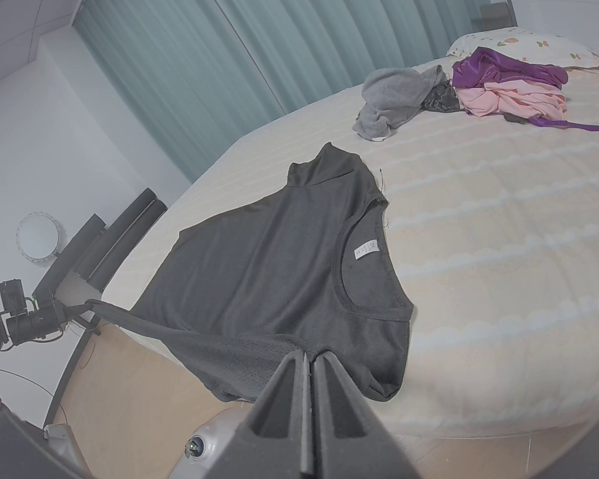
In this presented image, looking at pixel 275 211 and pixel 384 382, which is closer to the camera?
pixel 384 382

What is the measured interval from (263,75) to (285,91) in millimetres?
214

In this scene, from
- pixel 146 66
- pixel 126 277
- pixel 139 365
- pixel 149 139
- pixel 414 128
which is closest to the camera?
pixel 414 128

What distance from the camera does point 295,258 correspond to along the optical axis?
1.024ft

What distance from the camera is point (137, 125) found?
200.0 cm

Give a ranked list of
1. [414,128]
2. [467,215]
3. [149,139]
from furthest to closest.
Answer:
[149,139], [414,128], [467,215]

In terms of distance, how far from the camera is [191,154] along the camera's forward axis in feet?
7.451

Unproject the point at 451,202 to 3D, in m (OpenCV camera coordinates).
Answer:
(0.196, -0.049, 0.246)

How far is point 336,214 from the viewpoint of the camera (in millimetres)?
332

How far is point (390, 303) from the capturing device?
199 mm

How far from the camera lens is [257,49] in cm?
131.1

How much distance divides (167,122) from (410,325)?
9.005 feet

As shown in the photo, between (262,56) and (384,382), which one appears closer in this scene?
(384,382)

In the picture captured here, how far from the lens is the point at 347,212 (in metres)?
0.319

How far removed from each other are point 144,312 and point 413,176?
0.610 metres

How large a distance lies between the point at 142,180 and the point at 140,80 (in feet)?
3.572

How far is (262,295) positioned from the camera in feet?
0.961

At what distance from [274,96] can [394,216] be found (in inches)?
68.42

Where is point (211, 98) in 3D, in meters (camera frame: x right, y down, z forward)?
(-0.799, -1.276, 1.702)

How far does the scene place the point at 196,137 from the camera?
2086 millimetres

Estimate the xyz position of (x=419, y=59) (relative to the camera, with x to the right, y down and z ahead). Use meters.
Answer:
(0.797, -1.203, 1.088)

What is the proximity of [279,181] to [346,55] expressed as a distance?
1348 millimetres
